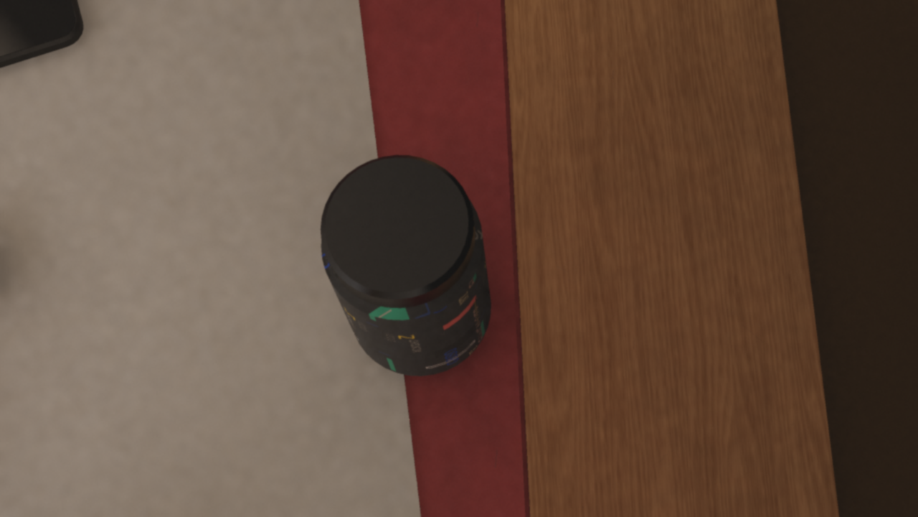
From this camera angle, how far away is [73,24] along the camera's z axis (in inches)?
26.97

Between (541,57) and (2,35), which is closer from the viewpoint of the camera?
(2,35)

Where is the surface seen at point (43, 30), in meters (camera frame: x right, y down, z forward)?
(-0.201, -0.110, 0.685)

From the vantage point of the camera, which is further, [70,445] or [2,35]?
[2,35]

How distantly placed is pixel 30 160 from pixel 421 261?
0.244 meters

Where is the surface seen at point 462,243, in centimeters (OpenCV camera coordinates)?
(0.1, -0.5, 52.7)

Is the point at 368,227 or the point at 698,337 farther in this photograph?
the point at 698,337

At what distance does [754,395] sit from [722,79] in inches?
12.80

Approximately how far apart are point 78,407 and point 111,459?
0.029 meters

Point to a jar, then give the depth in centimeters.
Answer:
(407,263), 52.5 centimeters

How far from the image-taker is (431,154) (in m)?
0.662

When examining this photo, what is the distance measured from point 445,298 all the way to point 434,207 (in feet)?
0.116

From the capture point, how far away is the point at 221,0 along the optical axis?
0.694 m

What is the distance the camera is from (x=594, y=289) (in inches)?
53.31

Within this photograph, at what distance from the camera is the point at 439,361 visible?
602 millimetres

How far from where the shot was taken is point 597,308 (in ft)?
4.421

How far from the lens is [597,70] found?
143.1cm

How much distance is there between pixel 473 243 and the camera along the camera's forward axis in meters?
0.536
